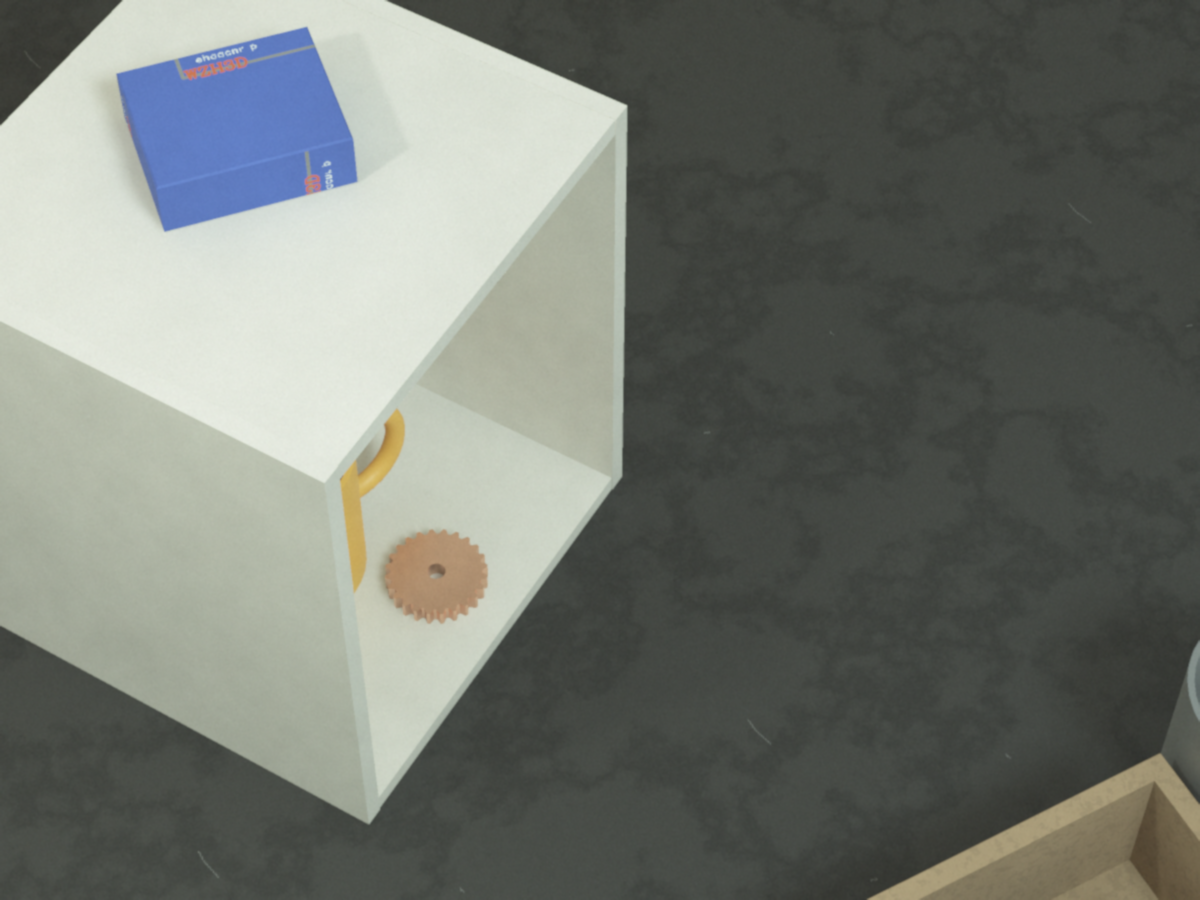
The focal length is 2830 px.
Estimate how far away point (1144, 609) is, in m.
1.375
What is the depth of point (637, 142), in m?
1.556
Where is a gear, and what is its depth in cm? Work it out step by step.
Position in the image: (443, 590)
Edges: (385, 576), (487, 576)
Size in the image = 487 - 385 = 102 px
Real size ≈ 4.9 cm
Distance = focal length · real size / size in the image = 2830 · 4.9 / 102 = 136.0 cm
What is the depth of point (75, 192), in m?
1.176
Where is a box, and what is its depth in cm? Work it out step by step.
Position in the image: (237, 128)
Edges: (137, 153), (337, 101)
Size in the image = √((337 - 137)² + (153 - 101)²) = 207 px
Real size ≈ 8.5 cm
Distance = focal length · real size / size in the image = 2830 · 8.5 / 207 = 116.2 cm
